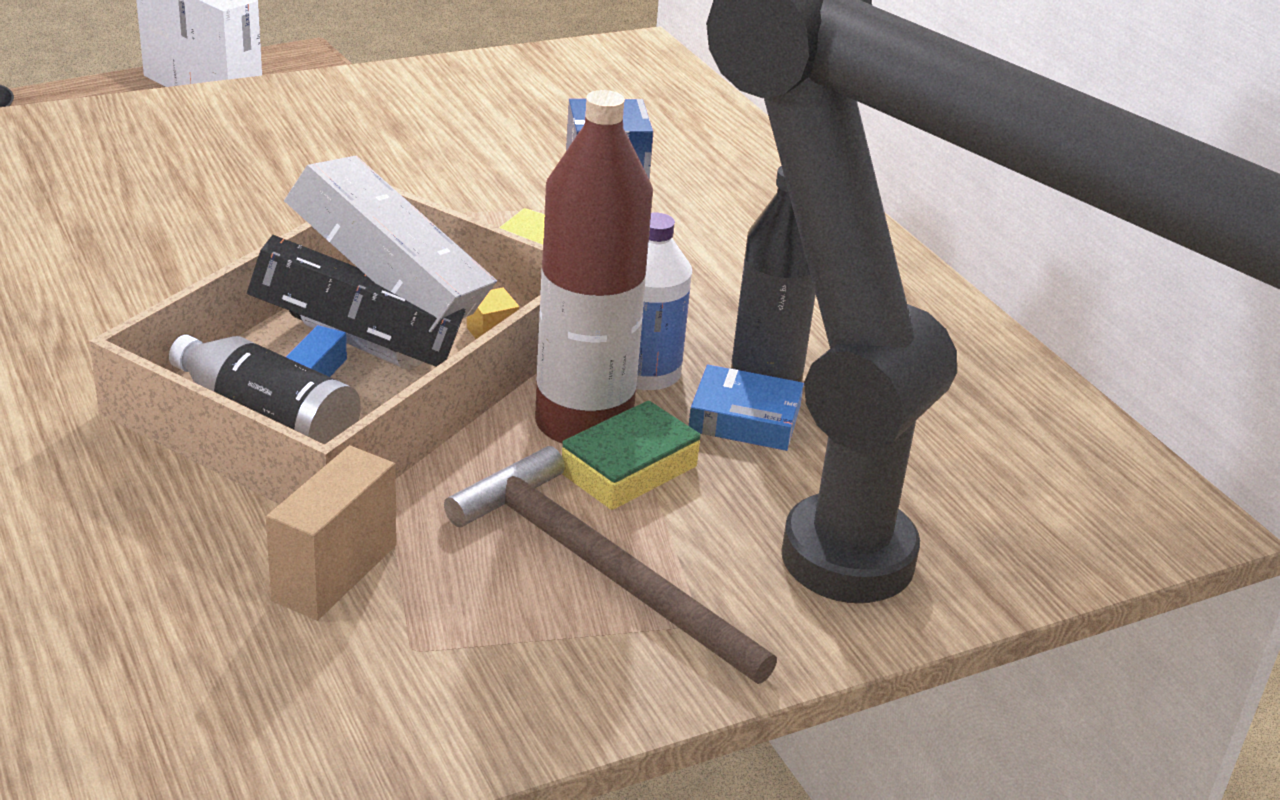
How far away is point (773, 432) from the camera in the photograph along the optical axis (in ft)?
4.888

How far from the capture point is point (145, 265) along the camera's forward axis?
1.678m

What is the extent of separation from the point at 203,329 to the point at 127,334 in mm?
94

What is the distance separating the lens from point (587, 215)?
135.1cm

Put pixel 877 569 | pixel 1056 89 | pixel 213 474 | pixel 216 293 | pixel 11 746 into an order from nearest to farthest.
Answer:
pixel 1056 89 → pixel 11 746 → pixel 877 569 → pixel 213 474 → pixel 216 293

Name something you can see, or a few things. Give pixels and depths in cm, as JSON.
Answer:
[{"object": "box", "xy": [746, 407], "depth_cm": 150.2}]

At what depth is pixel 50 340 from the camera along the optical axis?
61.30 inches

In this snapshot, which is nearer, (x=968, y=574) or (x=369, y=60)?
(x=968, y=574)

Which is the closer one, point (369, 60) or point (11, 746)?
point (11, 746)

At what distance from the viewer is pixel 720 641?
1.257 meters

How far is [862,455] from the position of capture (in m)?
1.279

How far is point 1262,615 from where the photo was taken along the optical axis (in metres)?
1.481

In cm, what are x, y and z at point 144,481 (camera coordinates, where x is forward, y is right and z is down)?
(139.7, -40.9, 6.7)

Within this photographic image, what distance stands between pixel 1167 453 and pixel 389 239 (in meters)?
0.724

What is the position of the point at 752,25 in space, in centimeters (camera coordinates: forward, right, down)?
(115.2, 7.7, -25.5)

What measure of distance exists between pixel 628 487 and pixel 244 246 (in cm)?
55.3

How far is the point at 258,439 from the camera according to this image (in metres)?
1.360

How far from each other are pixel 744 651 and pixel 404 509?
32.1cm
